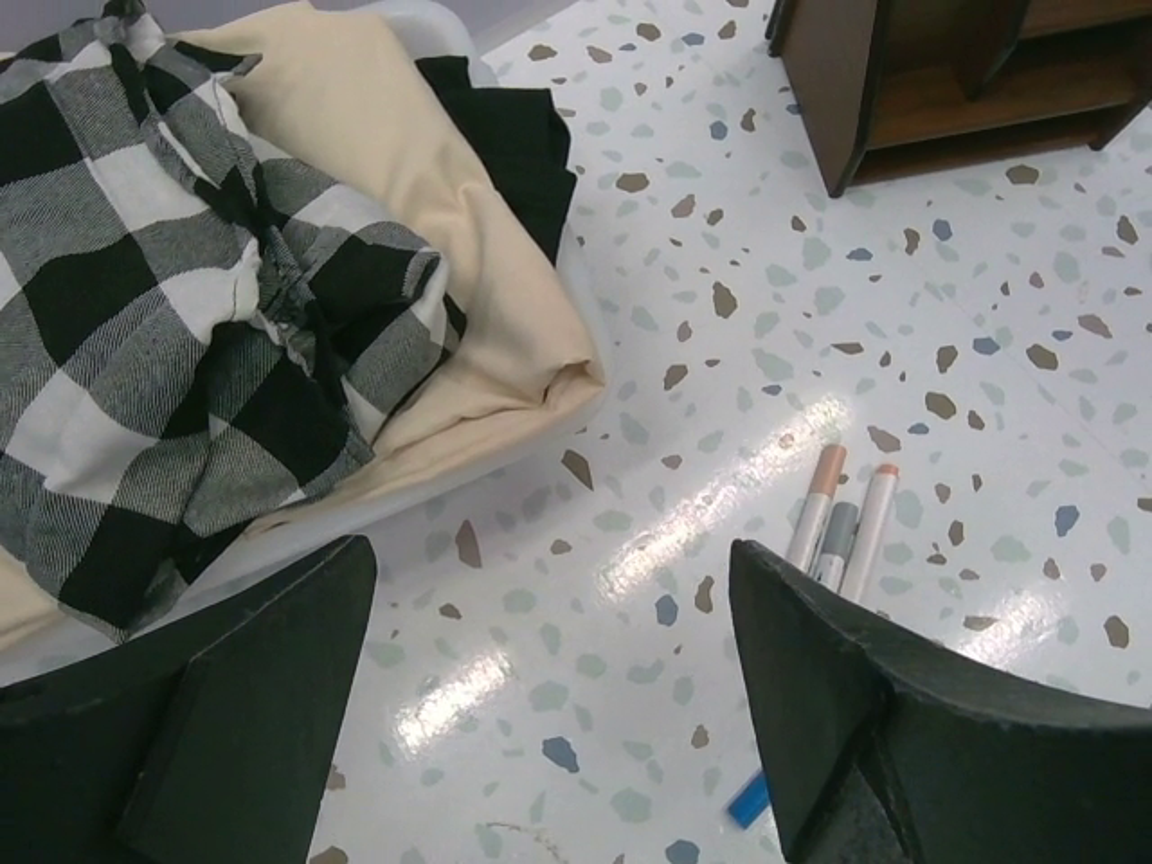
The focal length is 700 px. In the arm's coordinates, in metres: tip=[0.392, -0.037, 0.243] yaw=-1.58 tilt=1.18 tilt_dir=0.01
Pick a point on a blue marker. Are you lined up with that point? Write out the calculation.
Blue marker: pixel (749, 805)
Where the gripper would land if lowered vertically: (593, 633)
Error right in the image ≈ 0.075 m
Error up in the image ≈ -0.082 m
Image right, in the arm's axes = (cos(yaw), sin(yaw)) = (cos(-1.58), sin(-1.58)) = (-0.009, -1.000)
Image up, in the arm's axes = (-sin(yaw), cos(yaw)) = (1.000, -0.009)
Move = error right * image right + error up * image up = 0.075 * (-0.009, -1.000) + (-0.082) * (1.000, -0.009) = (-0.083, -0.074) m
Goal = tip + move = (0.392, -0.037) + (-0.083, -0.074) = (0.309, -0.111) m
Distance to move = sqrt((-0.083)^2 + (-0.074)^2) = 0.111 m
Lined up (within 0.02 m)? 0.111 >= 0.02, so no
